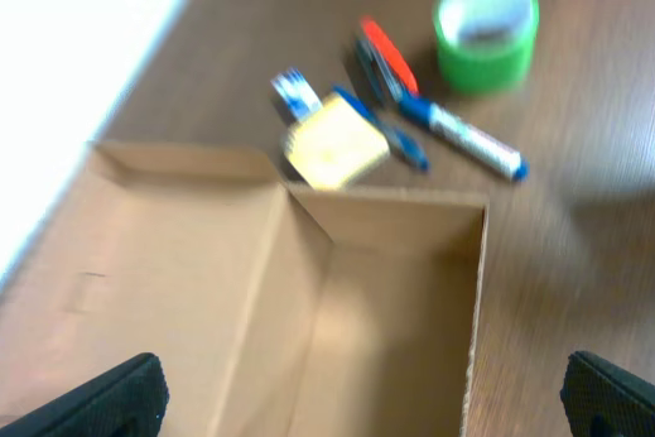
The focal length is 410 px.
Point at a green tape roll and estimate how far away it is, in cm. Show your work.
Location: (485, 67)
Endpoints: (437, 47), (533, 46)
Size in pixels = √((533 − 437)² + (47 − 46)²) = 96 px
Real size ≈ 8.5 cm
Distance = focal length × real size ÷ size in pixels = 410 × 8.5 ÷ 96 = 36.3 cm
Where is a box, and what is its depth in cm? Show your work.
Location: (294, 291)
Endpoints: (8, 282), (473, 328)
Size in pixels = √((473 − 8)² + (328 − 282)²) = 467 px
Real size ≈ 31.3 cm
Distance = focal length × real size ÷ size in pixels = 410 × 31.3 ÷ 467 = 27.5 cm
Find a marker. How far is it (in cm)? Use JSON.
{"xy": [400, 140], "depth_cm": 38.3}
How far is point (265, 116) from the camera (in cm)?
44.4
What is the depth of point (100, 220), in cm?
28.3
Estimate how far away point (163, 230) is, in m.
0.28
